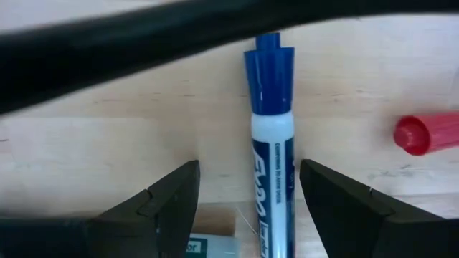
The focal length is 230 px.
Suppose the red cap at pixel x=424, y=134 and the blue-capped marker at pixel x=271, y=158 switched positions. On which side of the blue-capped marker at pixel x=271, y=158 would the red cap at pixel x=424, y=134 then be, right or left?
Left
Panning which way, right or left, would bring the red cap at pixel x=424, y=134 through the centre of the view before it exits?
Right
